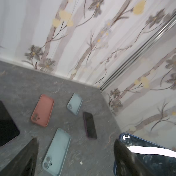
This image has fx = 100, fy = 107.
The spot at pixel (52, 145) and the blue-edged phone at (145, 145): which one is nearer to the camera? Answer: blue-edged phone at (145, 145)
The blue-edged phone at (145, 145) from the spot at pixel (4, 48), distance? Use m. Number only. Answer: 0.652
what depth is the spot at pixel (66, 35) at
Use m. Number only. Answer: 0.539
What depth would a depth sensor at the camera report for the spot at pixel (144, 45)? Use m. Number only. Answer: 0.816
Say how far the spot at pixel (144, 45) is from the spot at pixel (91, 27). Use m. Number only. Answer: 0.484
